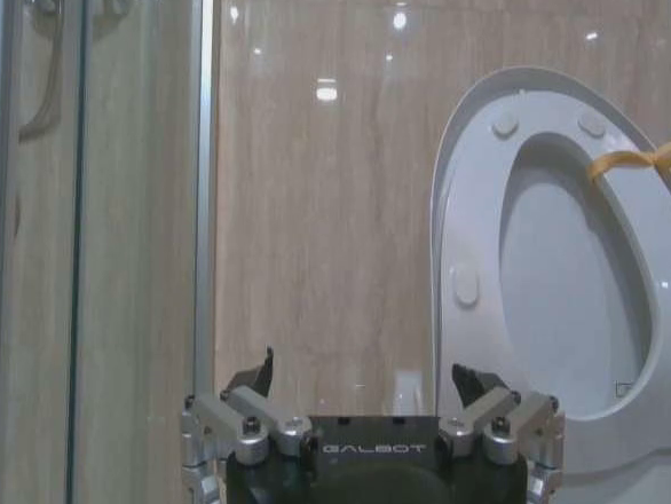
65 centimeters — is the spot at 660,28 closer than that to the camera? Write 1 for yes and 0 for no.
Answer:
0
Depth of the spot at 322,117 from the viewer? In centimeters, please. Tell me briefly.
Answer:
84.2 centimeters from the camera.
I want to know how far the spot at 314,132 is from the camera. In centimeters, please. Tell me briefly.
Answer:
Roughly 84.0 centimeters from the viewpoint.
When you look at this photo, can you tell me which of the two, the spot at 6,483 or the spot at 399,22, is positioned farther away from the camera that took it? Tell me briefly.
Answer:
the spot at 399,22
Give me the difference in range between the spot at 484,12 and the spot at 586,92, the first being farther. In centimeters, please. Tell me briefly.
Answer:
29.1 centimeters farther.
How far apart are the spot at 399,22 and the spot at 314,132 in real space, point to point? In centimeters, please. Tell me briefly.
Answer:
My estimate is 28.0 centimeters.
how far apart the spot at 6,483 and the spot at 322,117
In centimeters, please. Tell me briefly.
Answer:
About 68.3 centimeters, straight-line.
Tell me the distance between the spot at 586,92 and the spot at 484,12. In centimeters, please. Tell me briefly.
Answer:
About 37.7 centimeters apart.
